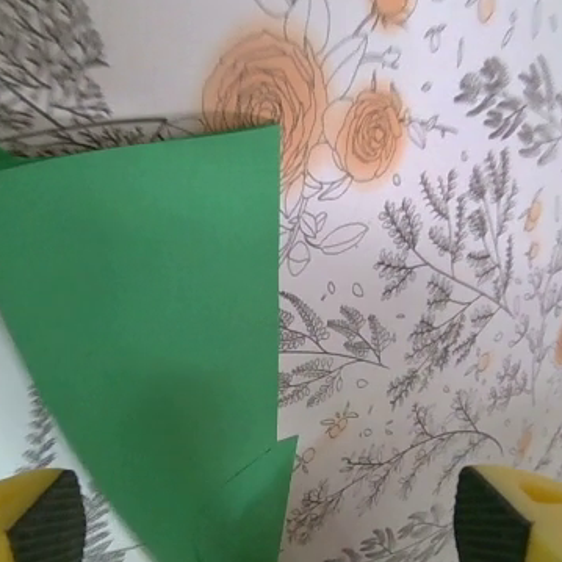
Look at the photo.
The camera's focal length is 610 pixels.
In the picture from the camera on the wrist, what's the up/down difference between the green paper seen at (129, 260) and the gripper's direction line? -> 1.5 cm up.
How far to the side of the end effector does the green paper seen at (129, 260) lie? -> 3.0 cm to the left.
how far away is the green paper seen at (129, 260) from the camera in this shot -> 13.4 cm.
